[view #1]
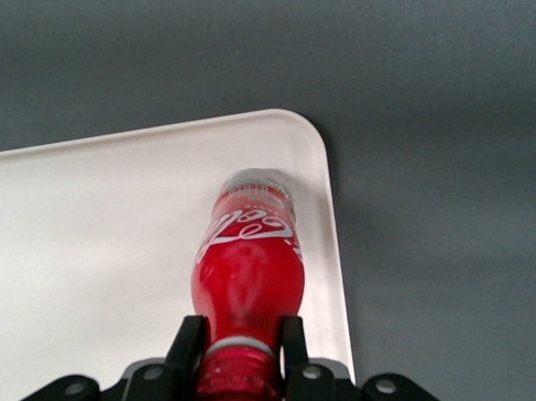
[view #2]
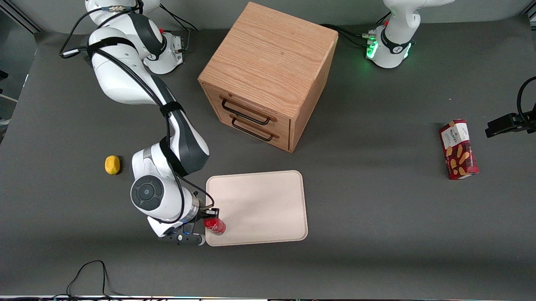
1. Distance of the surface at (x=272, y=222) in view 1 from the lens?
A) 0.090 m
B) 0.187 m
B) 0.187 m
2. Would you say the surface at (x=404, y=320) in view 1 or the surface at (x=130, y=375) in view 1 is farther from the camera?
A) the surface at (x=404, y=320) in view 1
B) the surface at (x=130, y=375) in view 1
A) the surface at (x=404, y=320) in view 1
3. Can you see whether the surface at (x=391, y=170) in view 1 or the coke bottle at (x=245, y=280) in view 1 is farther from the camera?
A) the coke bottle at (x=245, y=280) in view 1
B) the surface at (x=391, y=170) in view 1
B) the surface at (x=391, y=170) in view 1
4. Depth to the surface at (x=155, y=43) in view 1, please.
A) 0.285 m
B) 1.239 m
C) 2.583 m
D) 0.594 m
A) 0.285 m
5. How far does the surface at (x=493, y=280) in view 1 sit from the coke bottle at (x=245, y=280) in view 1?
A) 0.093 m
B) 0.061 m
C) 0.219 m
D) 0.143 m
C) 0.219 m
